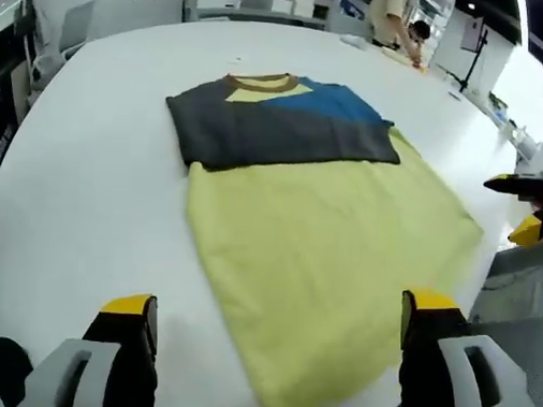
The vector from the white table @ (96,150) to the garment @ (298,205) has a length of 26.1 centimeters.
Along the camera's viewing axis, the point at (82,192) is 18.1 centimeters out.
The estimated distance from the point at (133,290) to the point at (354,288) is 16.3 centimeters.
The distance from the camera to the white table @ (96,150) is 22.5 centimeters.
